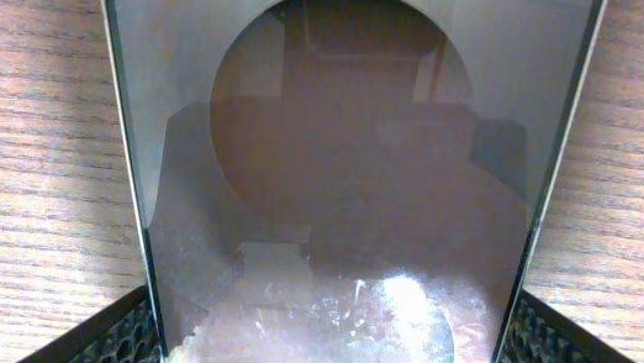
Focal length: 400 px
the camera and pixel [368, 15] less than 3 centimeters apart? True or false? False.
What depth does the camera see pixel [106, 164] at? 8.4 centimeters.
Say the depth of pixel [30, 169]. 8.5 centimeters.
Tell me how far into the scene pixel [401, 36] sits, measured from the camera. 7.2 centimeters.
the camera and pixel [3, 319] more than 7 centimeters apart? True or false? True.
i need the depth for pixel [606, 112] 7.7 centimeters.
